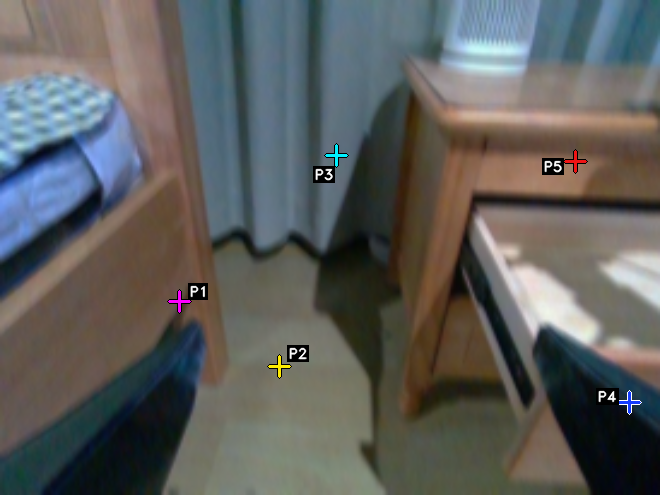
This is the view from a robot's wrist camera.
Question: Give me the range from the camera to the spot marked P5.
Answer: 16.5 inches

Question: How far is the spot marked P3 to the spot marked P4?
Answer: 33.6 inches

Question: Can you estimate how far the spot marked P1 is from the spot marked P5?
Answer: 18.9 inches

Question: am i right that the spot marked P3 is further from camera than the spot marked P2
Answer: yes

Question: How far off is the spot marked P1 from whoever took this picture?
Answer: 20.6 inches

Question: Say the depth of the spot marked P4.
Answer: 2.8 inches

